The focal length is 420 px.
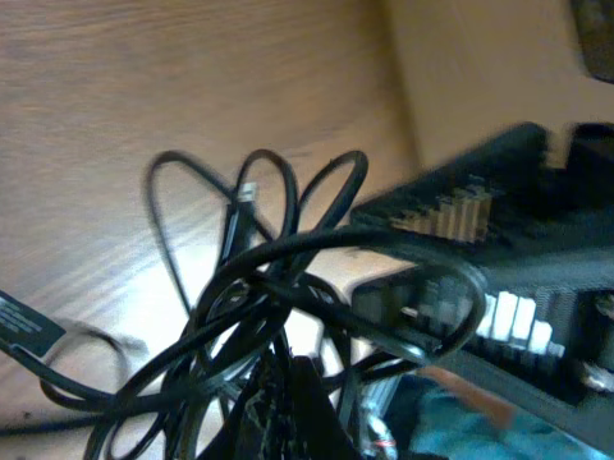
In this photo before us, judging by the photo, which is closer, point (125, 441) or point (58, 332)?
point (58, 332)

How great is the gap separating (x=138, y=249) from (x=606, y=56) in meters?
0.300

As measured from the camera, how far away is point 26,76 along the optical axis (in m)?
0.257

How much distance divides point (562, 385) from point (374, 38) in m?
0.678

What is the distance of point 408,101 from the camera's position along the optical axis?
0.799 m

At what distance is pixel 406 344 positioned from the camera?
11.3 centimetres

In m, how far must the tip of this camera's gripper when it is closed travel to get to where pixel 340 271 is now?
0.470

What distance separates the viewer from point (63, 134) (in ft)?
0.901

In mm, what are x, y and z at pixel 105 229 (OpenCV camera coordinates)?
(-146, 0, 296)

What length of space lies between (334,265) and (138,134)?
1.012 ft

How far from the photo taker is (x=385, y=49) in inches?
28.54

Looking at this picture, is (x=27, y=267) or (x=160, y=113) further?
(x=160, y=113)

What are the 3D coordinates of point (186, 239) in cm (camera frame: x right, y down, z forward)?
(-10.5, 0.8, 35.5)

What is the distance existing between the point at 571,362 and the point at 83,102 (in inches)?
12.36

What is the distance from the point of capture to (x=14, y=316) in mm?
246

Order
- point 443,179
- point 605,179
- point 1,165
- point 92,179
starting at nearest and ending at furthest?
point 605,179 < point 443,179 < point 1,165 < point 92,179

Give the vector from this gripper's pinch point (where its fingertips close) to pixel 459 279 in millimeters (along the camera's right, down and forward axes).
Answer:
(44, -21, 13)

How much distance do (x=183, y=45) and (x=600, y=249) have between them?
1.190 ft

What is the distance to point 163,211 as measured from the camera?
337 mm

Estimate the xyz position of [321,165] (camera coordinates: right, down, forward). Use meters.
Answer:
(0.018, -0.083, 0.538)

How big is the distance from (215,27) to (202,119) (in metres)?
0.095

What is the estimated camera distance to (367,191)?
0.641 meters

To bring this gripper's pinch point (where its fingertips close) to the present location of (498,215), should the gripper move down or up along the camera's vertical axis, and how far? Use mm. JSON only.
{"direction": "up", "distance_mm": 39}

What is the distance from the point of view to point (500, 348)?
11.6 cm

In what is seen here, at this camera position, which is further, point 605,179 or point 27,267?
point 27,267

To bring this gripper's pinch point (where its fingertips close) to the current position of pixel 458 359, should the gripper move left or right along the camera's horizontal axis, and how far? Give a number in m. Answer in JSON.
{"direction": "right", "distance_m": 0.046}

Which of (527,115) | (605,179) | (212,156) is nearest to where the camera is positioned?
(605,179)
